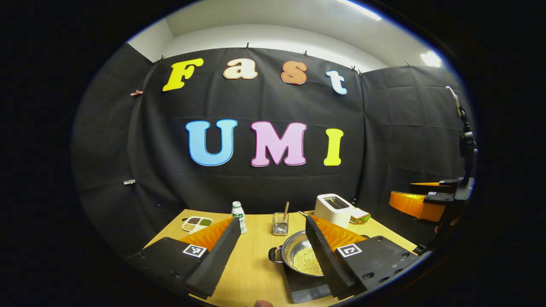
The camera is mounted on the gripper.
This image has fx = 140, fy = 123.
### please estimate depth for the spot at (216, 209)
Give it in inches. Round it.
32

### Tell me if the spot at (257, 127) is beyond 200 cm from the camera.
No

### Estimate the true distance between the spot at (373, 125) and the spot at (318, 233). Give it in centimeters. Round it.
119

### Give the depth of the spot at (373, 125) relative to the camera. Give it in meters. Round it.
0.89

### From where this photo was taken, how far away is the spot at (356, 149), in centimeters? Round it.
94

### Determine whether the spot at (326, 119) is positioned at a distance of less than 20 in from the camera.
No

